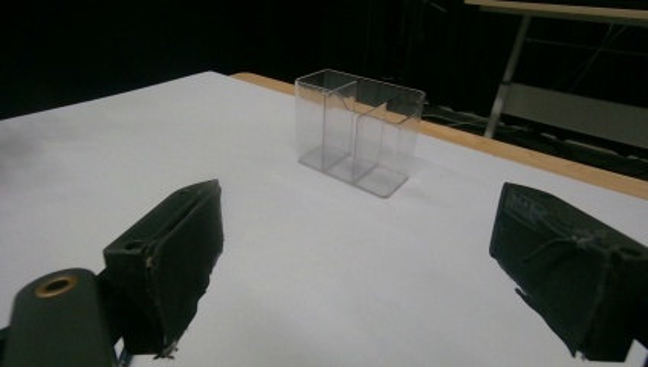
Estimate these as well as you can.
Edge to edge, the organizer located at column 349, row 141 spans 13.1 centimeters.
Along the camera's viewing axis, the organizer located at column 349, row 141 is 34.5 centimeters out.
